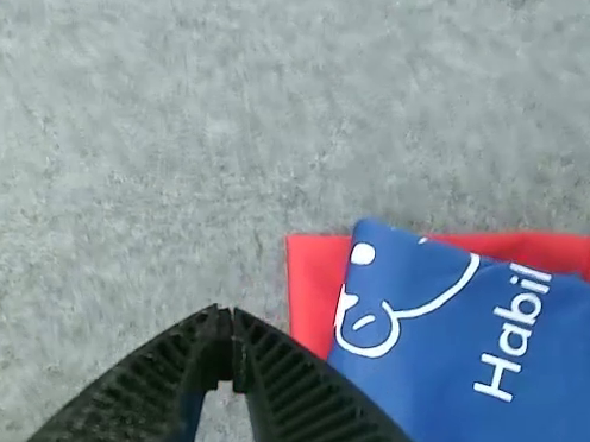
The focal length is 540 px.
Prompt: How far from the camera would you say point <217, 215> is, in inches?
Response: 11.1 inches

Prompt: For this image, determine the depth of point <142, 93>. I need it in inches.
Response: 11.6 inches

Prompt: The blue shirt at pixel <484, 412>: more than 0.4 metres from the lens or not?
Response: nope

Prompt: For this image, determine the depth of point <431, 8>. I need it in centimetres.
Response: 30.6 centimetres

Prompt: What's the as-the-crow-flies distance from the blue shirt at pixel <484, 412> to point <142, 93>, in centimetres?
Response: 23.0 centimetres

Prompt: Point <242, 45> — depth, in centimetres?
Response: 30.0 centimetres

